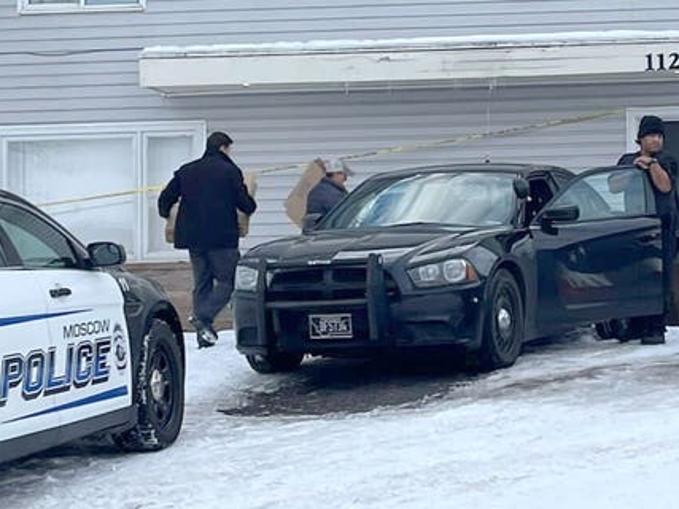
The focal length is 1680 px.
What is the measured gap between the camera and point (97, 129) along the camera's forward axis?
16669 mm

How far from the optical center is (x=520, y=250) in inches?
458

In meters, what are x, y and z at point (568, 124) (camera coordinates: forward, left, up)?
(16.15, -2.18, 1.24)

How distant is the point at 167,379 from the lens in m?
9.37

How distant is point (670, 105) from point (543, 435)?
26.0ft

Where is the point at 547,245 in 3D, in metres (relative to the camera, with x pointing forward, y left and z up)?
(12.07, -1.48, 0.06)

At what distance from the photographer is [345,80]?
15.3 m

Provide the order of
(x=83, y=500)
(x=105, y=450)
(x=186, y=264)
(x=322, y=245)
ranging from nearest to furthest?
1. (x=83, y=500)
2. (x=105, y=450)
3. (x=322, y=245)
4. (x=186, y=264)

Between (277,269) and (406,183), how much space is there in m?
1.85

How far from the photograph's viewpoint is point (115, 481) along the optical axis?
824cm

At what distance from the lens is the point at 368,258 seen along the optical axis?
10.7 metres

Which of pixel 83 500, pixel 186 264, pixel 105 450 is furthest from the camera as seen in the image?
pixel 186 264

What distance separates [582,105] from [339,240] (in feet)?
18.0

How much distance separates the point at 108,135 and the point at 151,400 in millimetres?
7980

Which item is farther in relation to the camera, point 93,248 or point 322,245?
point 322,245

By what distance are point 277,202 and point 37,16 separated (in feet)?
10.1

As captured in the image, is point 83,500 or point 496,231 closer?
point 83,500

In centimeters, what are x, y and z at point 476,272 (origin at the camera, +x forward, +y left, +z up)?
(1087, -88, -12)

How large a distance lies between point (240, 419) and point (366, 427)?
1021 millimetres

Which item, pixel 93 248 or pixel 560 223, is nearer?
pixel 93 248

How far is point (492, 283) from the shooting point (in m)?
11.0

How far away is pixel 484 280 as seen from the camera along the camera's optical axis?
10.9 metres

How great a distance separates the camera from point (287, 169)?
53.7 feet
